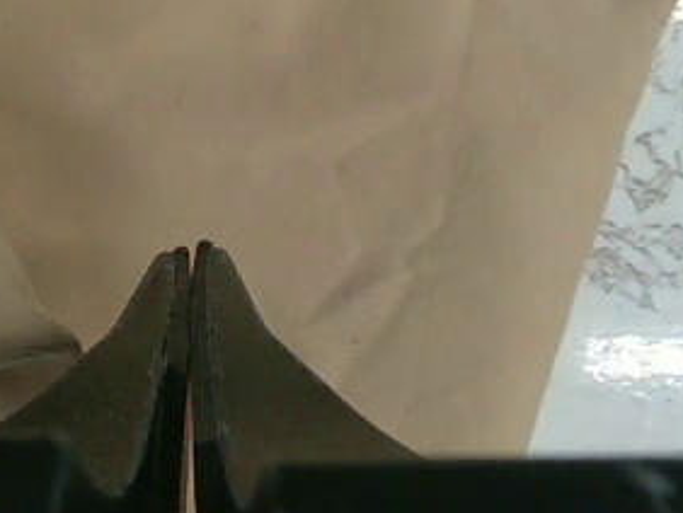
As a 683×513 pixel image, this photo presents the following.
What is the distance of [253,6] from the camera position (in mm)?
183

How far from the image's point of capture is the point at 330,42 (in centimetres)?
19.1

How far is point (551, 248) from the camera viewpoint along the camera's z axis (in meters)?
0.223

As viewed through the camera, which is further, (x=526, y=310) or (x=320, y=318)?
(x=526, y=310)

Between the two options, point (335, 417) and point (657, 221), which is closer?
point (335, 417)

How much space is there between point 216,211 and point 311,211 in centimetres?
2.1

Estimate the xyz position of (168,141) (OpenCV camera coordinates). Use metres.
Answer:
(-0.033, -0.022, 0.181)

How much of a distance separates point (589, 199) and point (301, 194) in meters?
0.073

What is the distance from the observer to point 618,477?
36 mm

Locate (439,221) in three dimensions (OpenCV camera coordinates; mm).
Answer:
(21, -8, 210)

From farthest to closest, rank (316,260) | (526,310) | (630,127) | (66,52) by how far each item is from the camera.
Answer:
(630,127) > (526,310) > (316,260) > (66,52)

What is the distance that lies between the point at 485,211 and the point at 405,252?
20 millimetres

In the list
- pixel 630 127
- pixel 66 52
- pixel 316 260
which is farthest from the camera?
pixel 630 127

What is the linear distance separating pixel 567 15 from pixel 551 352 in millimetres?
77

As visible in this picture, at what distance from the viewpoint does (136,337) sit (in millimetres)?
105

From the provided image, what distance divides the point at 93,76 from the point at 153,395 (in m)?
0.101

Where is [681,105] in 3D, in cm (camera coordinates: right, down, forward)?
(8.6, -3.9, 25.3)

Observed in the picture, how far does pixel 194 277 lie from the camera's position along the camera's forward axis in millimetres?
131

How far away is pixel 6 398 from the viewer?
0.129m

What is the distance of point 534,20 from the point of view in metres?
0.212

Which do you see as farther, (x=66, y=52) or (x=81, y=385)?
(x=66, y=52)

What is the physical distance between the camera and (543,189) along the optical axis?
8.62 inches

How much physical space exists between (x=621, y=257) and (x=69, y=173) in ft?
0.479
